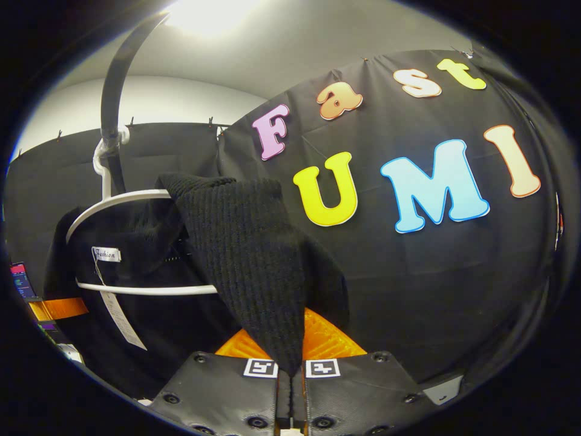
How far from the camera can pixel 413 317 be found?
20.32 inches

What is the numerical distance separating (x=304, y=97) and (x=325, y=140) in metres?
0.338

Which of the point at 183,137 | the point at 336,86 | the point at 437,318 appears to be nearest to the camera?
the point at 437,318

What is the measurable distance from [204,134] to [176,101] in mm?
1792

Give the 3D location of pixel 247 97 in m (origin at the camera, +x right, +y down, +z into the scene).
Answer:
(-0.724, -2.291, 2.609)

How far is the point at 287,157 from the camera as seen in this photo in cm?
89.1

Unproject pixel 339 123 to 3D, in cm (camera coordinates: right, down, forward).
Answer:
(20.6, -45.6, 71.9)

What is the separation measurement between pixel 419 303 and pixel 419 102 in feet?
2.805

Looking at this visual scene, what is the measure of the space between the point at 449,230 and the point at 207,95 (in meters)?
3.236

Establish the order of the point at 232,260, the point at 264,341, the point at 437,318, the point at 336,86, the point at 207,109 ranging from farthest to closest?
the point at 207,109
the point at 336,86
the point at 437,318
the point at 232,260
the point at 264,341

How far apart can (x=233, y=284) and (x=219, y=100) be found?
3.276 m

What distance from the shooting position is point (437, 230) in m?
0.499

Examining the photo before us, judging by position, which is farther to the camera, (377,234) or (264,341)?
(377,234)

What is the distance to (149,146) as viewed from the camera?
0.846 metres

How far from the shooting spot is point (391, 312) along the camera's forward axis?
1.889ft

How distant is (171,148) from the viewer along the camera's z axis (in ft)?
3.165

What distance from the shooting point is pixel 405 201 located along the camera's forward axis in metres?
0.573

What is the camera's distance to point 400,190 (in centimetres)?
58.1

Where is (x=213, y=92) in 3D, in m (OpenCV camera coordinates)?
(-1.157, -2.159, 2.186)

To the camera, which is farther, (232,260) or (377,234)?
(377,234)

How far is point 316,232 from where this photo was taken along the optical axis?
795 millimetres

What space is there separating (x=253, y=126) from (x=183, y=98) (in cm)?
209.5

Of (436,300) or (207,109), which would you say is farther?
(207,109)
